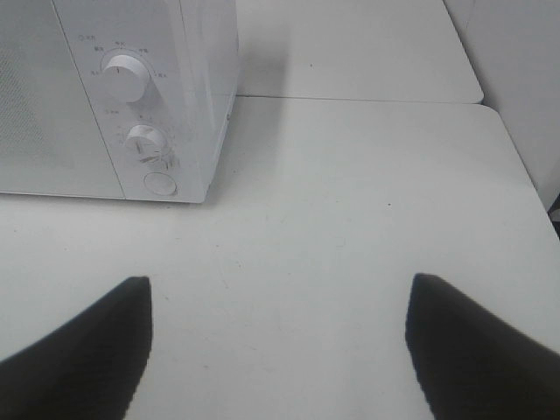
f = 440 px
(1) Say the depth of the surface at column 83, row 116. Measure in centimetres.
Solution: around 42.8cm
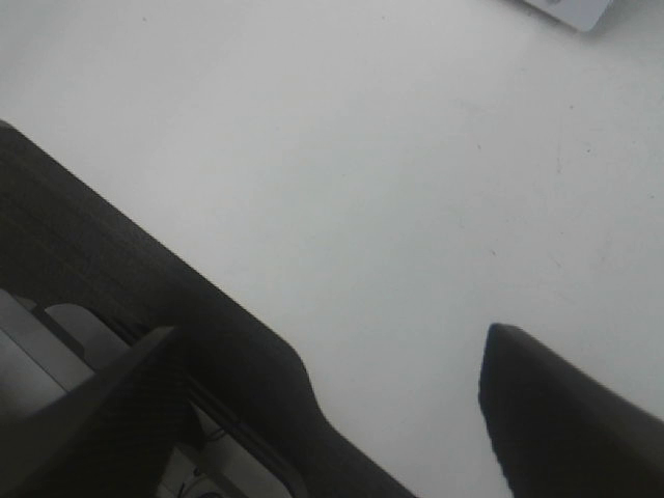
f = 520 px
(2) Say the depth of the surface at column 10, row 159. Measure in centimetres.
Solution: around 103.5cm
